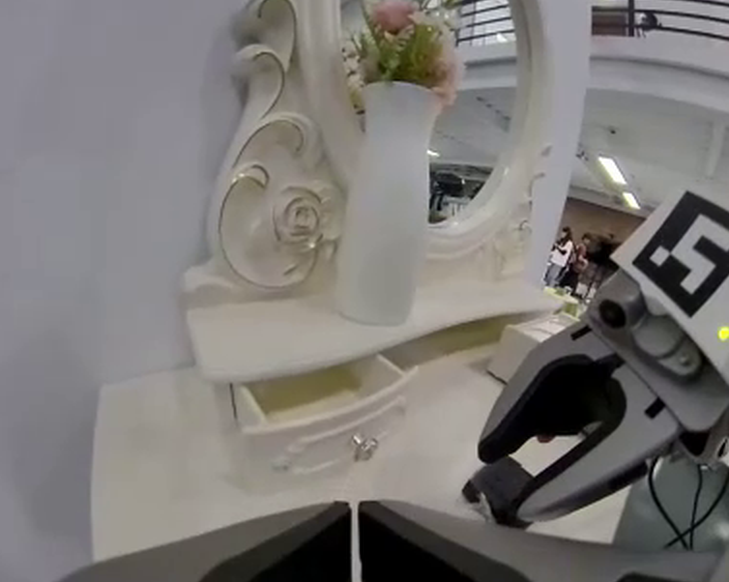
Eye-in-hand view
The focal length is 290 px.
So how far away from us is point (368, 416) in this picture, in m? 0.220
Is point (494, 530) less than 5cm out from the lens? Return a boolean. False
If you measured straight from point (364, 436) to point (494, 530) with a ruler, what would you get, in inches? 6.7
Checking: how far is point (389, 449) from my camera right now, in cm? 25.7
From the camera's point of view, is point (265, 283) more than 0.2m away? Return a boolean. True
